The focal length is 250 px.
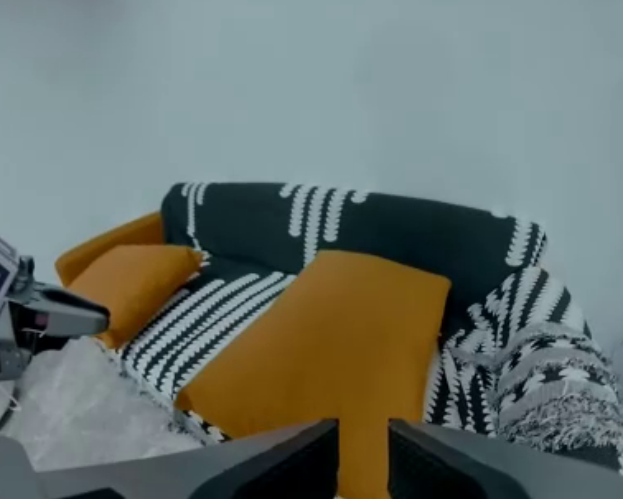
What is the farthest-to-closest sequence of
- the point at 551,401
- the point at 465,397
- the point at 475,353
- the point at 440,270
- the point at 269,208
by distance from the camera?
the point at 269,208, the point at 440,270, the point at 475,353, the point at 465,397, the point at 551,401

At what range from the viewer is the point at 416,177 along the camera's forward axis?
621 mm

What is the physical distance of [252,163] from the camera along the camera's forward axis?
0.925m

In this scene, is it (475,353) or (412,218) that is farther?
(412,218)

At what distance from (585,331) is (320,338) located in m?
0.451

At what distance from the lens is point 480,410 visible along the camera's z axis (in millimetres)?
298

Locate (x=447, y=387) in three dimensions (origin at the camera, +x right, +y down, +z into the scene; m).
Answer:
(0.248, 0.253, 0.368)

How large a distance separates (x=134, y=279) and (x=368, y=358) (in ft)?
2.209

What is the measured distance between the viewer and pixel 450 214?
571 millimetres

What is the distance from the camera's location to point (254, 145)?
0.891 metres

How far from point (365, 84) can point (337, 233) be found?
1.362 feet

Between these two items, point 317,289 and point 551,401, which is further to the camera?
point 317,289

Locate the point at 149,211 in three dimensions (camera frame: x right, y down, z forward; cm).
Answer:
(-102.6, -26.4, 151.2)

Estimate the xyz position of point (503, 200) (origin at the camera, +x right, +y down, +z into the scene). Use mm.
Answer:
(459, -141, 504)

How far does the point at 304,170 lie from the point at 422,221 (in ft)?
1.361

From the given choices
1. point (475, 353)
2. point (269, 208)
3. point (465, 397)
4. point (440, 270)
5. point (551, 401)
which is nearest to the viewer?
point (551, 401)

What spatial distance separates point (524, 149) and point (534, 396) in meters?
0.530

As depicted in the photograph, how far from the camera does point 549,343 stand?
0.251 meters

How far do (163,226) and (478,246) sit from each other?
134.3cm

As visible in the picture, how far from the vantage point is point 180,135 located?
3.639ft

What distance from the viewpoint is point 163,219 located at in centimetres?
121.6

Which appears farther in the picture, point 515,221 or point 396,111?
point 396,111

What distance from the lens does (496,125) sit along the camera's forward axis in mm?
463
